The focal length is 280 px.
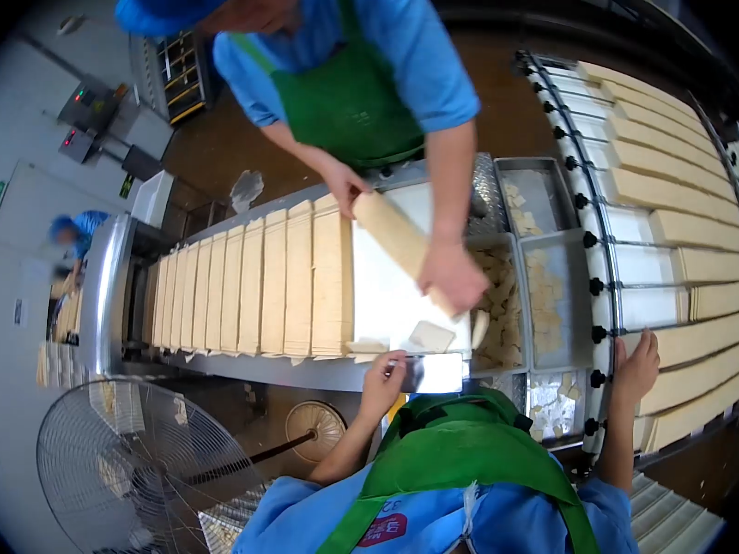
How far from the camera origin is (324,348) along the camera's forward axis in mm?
598

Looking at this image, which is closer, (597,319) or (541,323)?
(597,319)

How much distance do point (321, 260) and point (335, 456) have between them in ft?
1.402

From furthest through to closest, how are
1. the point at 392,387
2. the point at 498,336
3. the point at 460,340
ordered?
the point at 498,336 > the point at 460,340 > the point at 392,387

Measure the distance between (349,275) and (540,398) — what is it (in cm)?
126.2

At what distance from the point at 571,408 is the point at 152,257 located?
2406 mm

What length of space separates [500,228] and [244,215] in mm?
1227

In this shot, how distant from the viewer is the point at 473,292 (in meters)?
0.458

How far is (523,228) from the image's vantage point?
1.380 m

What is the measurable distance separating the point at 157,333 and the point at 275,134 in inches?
37.01

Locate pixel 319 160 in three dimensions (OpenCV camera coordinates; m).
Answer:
(-0.109, -0.261, 0.593)

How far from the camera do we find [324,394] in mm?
1602

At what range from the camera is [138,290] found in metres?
1.071

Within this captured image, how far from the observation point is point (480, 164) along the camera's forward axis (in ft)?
4.855

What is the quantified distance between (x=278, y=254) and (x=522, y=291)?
107.5cm

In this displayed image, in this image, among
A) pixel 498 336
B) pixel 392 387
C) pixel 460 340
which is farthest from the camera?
pixel 498 336

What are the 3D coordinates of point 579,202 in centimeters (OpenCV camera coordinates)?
(44.8, -16.2, 46.6)

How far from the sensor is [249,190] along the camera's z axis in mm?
2252

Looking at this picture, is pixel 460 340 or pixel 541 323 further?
pixel 541 323

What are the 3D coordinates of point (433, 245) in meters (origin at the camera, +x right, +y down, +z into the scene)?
(0.112, -0.056, 0.484)

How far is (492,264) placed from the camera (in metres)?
1.240

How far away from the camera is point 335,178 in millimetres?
604

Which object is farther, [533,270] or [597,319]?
[533,270]
